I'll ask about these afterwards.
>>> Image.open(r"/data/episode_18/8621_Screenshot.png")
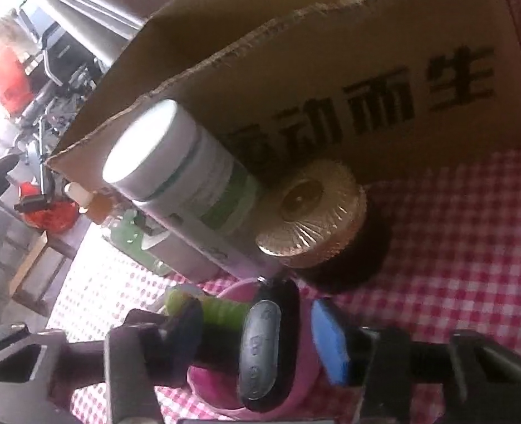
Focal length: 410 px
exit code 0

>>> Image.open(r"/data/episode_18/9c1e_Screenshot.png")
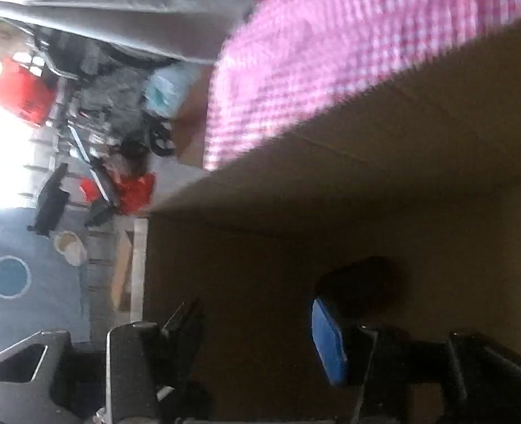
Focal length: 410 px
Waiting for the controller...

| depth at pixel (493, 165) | 133 millimetres |
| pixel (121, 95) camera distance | 1404 millimetres |
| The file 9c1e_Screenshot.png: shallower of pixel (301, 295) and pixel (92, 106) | Pixel (301, 295) |
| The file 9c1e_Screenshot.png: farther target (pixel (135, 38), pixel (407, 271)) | Pixel (135, 38) |
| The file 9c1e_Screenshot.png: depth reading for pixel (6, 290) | 1621 millimetres |
